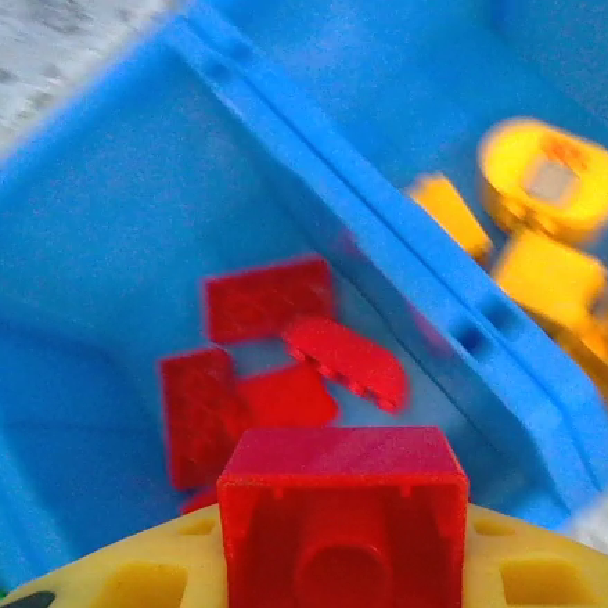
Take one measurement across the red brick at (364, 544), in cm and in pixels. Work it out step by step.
Physical span ≈ 3.2 cm
Edge pixels: (223, 544), (463, 544)
Span in the image = 463 − 223 = 240 px
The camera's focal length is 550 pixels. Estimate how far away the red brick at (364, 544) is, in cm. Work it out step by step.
Depth = focal length × physical span / span in the image = 550 × 3.2 / 240 = 7.3 cm
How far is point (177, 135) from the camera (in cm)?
23.9
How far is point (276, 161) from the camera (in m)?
0.189
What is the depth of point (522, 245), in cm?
23.7
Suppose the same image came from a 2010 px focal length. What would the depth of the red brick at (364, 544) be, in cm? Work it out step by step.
Depth = focal length × physical span / span in the image = 2010 × 3.2 / 240 = 26.8 cm
